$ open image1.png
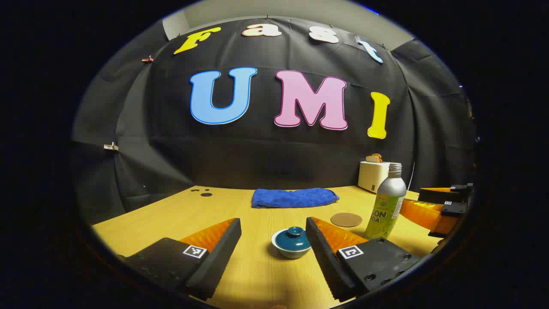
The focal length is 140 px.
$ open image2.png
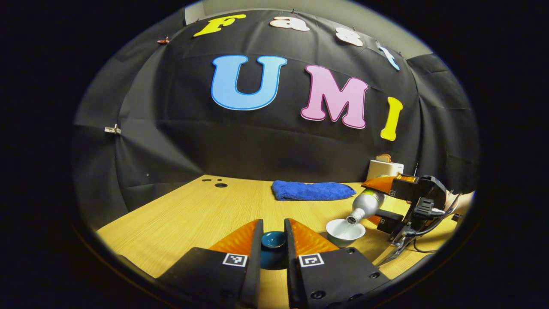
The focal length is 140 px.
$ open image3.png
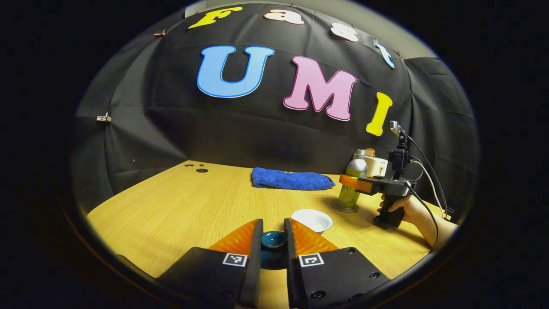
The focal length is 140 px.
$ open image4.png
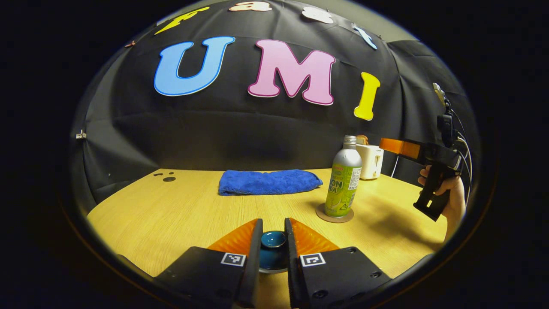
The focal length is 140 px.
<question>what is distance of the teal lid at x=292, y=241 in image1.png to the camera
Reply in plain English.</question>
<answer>The range from the camera to the teal lid at x=292, y=241 in image1.png is 17.2 centimetres.</answer>
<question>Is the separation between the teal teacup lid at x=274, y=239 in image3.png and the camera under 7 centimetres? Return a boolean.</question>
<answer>false</answer>
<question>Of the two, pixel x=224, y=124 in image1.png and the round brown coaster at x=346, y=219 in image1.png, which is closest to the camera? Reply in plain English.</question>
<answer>Out of pixel x=224, y=124 in image1.png and the round brown coaster at x=346, y=219 in image1.png, closest to the camera is the round brown coaster at x=346, y=219 in image1.png.</answer>
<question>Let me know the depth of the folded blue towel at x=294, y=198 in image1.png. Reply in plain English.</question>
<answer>The photo places the folded blue towel at x=294, y=198 in image1.png at a depth of 50.1 centimetres.</answer>
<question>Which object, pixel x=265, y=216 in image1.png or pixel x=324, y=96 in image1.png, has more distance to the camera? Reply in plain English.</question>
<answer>Depth comparison of pixel x=265, y=216 in image1.png and pixel x=324, y=96 in image1.png: the farther is pixel x=324, y=96 in image1.png.</answer>
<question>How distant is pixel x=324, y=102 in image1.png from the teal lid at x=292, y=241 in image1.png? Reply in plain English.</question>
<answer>As the crow flies, the teal lid at x=292, y=241 in image1.png to pixel x=324, y=102 in image1.png is 65.8 centimetres.</answer>
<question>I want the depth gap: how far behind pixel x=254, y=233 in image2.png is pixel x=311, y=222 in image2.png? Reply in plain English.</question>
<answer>The extra depth of pixel x=311, y=222 in image2.png over pixel x=254, y=233 in image2.png is 20.3 centimetres.</answer>
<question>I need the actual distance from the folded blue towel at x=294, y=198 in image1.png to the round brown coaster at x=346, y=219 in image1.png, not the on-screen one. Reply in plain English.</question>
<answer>Straight-line distance, the folded blue towel at x=294, y=198 in image1.png to the round brown coaster at x=346, y=219 in image1.png: 22.8 centimetres.</answer>
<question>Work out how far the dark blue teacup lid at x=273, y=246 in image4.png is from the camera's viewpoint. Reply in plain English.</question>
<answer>The distance between the lens and the dark blue teacup lid at x=273, y=246 in image4.png is 9.8 centimetres.</answer>
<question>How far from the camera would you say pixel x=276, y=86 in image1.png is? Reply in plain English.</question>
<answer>Pixel x=276, y=86 in image1.png lies at roughly 56.4 centimetres from the camera.</answer>
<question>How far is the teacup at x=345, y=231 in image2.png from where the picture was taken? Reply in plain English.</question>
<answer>The camera is separated from the teacup at x=345, y=231 in image2.png by 19.9 centimetres.</answer>
